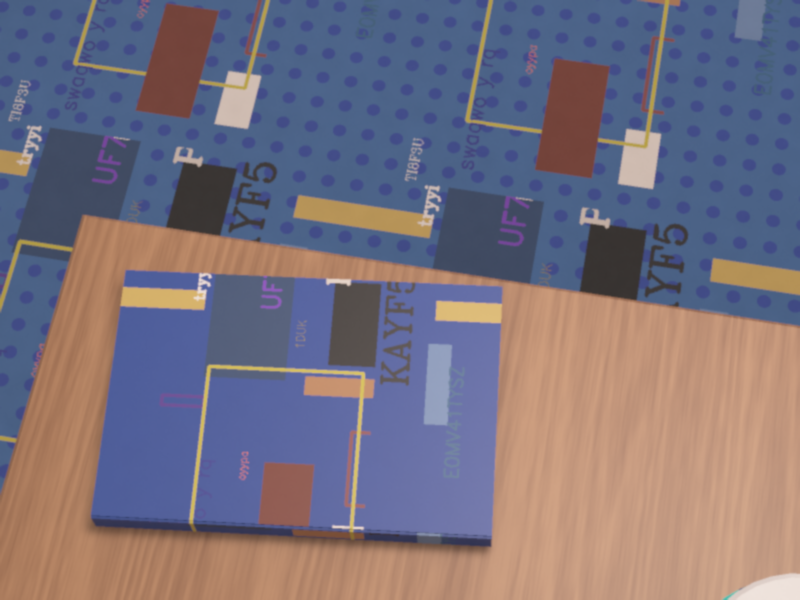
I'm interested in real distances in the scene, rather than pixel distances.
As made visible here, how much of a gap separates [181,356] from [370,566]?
125 mm

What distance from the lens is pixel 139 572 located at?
74.8cm

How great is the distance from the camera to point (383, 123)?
1.588 meters

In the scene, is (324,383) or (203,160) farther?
(203,160)

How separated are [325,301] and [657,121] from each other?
2.798 feet

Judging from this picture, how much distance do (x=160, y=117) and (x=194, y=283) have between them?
0.832 m

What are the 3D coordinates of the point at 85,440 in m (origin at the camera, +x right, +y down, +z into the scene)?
(-0.138, 0.062, 0.774)

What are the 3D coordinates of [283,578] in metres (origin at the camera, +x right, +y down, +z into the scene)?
(-0.049, 0.118, 0.745)

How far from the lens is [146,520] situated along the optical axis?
0.746m

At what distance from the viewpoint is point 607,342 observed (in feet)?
2.578

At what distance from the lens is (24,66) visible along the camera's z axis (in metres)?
1.625

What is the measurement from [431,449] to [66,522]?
0.526 feet

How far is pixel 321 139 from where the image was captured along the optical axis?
158.3 centimetres

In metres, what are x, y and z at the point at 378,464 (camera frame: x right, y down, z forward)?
(-0.009, 0.070, 0.752)

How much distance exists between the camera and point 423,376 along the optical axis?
76.8cm

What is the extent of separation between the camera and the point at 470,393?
30.10 inches

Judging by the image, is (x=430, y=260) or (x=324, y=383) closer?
(x=324, y=383)

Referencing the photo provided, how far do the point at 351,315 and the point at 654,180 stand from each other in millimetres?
819

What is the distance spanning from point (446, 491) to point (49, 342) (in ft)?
0.638

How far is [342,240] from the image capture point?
153.9 centimetres

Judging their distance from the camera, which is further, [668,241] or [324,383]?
[668,241]
